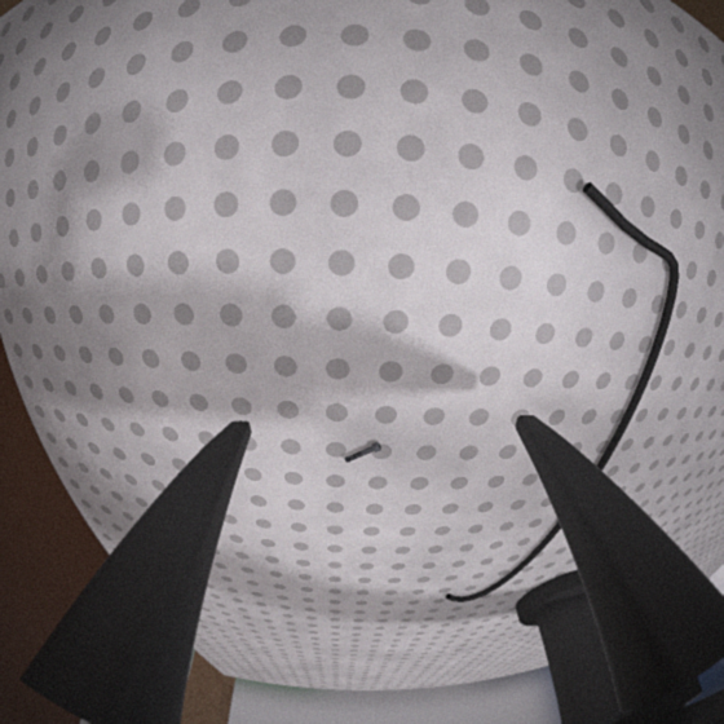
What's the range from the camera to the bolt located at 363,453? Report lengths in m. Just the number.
0.163
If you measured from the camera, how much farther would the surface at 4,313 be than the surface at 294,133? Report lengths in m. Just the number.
0.026
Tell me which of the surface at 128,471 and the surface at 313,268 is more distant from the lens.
surface at 128,471
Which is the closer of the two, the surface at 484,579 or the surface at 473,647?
surface at 484,579
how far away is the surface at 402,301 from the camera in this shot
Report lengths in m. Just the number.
0.133
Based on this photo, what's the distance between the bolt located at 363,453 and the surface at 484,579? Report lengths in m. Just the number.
0.178
